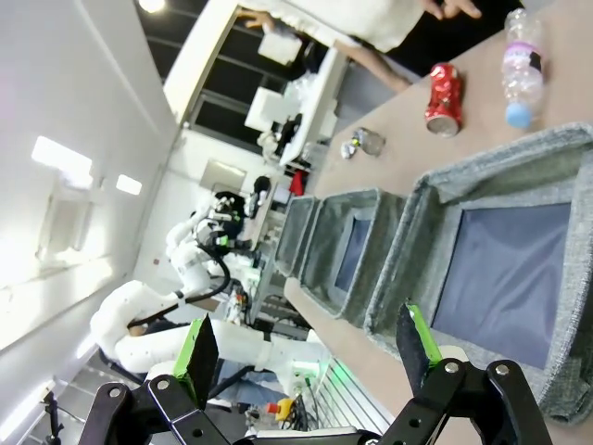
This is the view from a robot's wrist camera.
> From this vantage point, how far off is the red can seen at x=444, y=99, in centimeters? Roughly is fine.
Close to 47 centimeters.
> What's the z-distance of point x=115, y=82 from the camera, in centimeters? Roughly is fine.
Close to 283 centimeters.
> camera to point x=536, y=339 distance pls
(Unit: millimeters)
Close to 239 millimeters.
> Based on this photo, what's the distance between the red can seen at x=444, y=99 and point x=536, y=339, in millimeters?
They're about 387 millimeters apart.
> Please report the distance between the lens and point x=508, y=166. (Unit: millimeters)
275 millimeters.
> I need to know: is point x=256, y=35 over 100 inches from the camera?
Yes.
